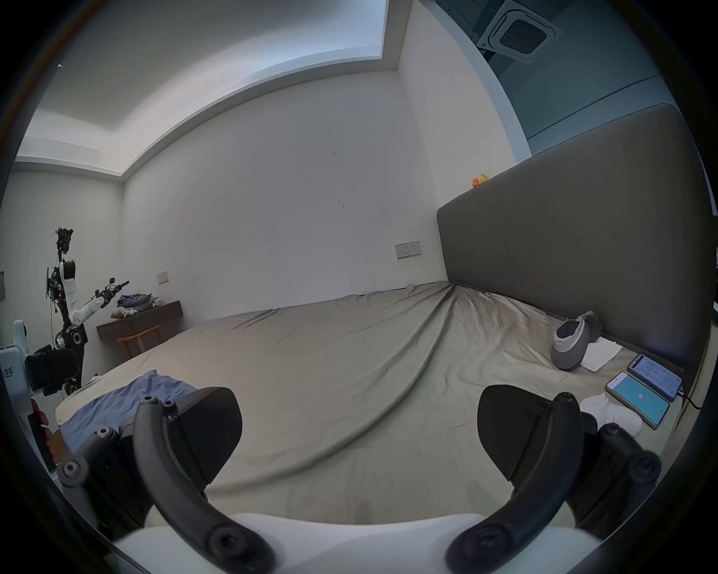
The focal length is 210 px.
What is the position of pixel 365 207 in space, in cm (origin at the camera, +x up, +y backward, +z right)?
(54.3, -137.2, 4.1)

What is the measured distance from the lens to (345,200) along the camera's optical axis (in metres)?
1.366

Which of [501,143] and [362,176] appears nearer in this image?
[501,143]

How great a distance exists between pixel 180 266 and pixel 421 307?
1934 millimetres

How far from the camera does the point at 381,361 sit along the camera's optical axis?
528mm

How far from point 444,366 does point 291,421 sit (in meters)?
0.348

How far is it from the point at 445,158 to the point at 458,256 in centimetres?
60.8

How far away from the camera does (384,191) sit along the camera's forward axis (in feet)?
4.443

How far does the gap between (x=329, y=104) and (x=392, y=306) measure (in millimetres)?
1576

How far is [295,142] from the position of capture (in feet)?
4.237

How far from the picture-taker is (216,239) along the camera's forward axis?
1396mm

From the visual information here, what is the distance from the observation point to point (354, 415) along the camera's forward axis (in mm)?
343

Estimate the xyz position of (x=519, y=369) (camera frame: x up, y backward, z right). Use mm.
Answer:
(-167, -332, 328)

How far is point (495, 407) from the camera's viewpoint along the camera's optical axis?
70 millimetres

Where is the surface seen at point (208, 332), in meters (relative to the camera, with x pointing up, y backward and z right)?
(-0.288, -1.112, -0.959)

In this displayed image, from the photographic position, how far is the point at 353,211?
1.378 meters

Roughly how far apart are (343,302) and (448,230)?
2.582 ft

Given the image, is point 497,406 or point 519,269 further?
point 519,269

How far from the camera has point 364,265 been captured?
1434 millimetres

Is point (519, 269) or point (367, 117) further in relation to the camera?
point (367, 117)

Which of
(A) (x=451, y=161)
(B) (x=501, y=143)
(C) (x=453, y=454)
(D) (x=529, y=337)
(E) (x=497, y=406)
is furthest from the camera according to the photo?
(A) (x=451, y=161)

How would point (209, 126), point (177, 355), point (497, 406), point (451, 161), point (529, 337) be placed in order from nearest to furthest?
1. point (497, 406)
2. point (529, 337)
3. point (177, 355)
4. point (451, 161)
5. point (209, 126)

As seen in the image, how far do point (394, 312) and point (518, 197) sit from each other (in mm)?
672
